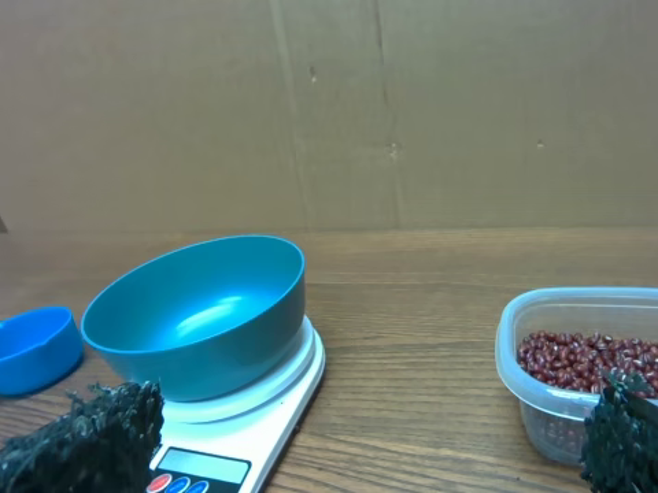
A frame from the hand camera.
Operator: teleop check: sideways distance from claw to the scale at pixel <226, 433>? Report lengths in meters. Reply in plain English.
Robot: I'd say 0.108 metres left.
Operator: Euclidean distance, fingertips → the deep round blue bowl at pixel <193, 322>? Report lengths in meters. Reply in plain English.
Robot: Around 0.355 metres, I'd say.
Operator: Which direction and how far sideways to align the fingertips with the small blue scoop at pixel <22, 355>? Report lengths in meters. Reply in plain English.
Robot: About 0.317 metres left, I think.
Operator: What is the distance between the camera and the scale at pixel <226, 433>? Report lengths in meters. Reply in plain English.
Robot: It's roughly 0.308 metres from the lens.
Operator: How far in front of the tool tip does the small blue scoop at pixel <22, 355> sit along the approach axis, ignoring sideways offset? Report lengths in meters. Reply in plain English.
Robot: Looks like 0.238 metres.
